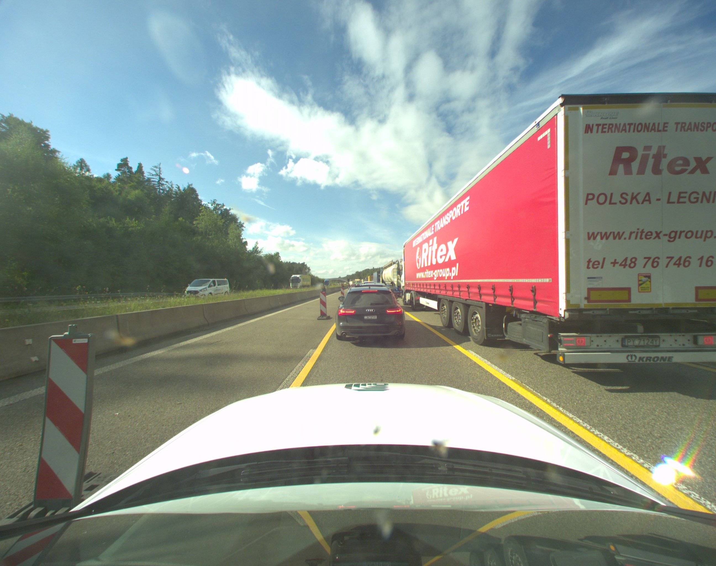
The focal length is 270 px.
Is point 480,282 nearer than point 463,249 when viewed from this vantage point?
Yes

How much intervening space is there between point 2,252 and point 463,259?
31.9m

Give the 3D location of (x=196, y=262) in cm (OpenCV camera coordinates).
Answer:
(-2783, -318, 4475)

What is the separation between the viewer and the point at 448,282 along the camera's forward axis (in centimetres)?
830

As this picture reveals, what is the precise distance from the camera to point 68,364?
5.44 meters

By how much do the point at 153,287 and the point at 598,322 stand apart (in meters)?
43.8

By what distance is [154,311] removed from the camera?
791 cm

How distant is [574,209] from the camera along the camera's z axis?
11.2ft

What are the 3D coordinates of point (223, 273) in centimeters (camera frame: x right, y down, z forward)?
(-2704, -153, 5202)

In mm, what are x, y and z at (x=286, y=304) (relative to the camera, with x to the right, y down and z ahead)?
(-5791, 1674, 20119)

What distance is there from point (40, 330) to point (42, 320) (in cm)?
67

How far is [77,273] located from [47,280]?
2.10 m

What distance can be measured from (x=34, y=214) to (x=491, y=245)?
33595 mm

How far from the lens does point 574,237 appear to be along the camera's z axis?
3544 millimetres

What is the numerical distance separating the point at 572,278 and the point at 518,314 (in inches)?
79.1

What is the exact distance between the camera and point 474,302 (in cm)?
652

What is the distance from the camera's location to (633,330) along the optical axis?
434 cm

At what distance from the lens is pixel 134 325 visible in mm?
7139

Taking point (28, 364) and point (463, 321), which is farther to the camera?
point (463, 321)

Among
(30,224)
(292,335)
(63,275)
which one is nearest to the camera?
(292,335)

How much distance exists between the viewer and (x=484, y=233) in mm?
5813

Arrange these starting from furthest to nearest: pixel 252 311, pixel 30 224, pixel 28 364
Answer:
pixel 30 224 → pixel 252 311 → pixel 28 364

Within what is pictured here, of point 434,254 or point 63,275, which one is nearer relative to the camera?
point 434,254
